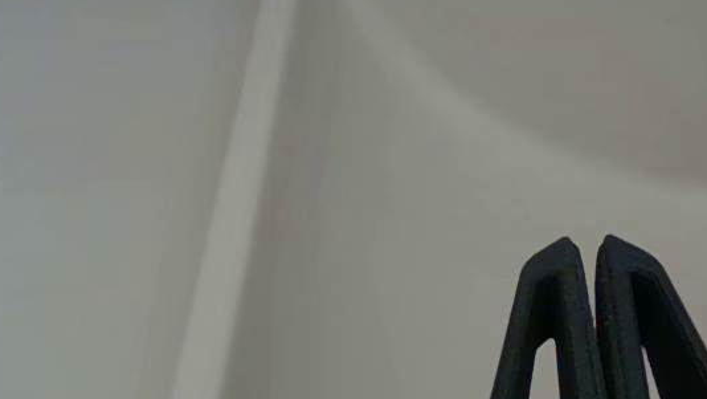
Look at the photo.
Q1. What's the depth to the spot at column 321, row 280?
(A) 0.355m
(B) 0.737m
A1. A

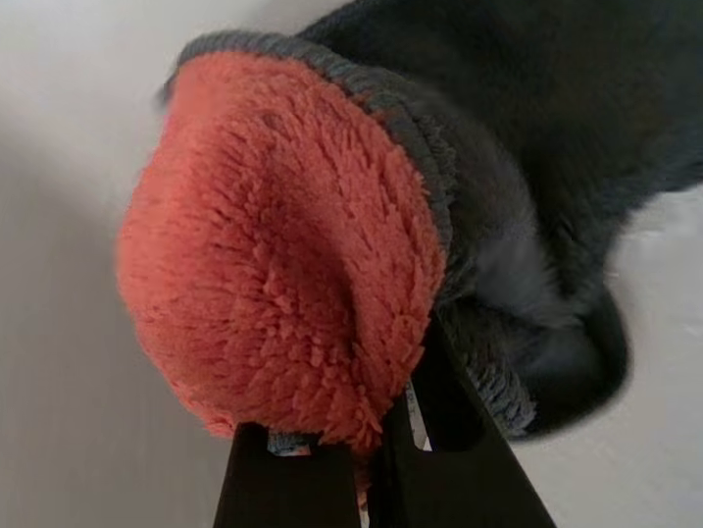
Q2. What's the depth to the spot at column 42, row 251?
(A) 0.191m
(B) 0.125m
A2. A

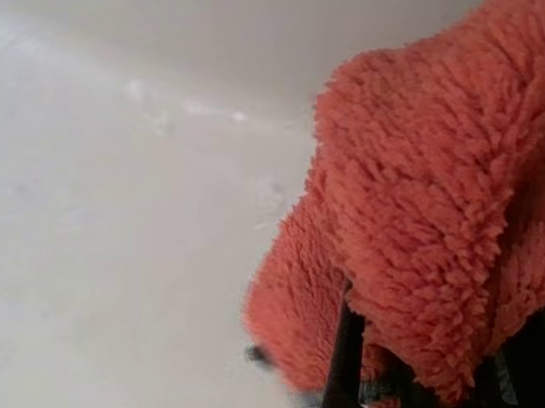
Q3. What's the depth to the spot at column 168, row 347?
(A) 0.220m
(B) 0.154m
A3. A

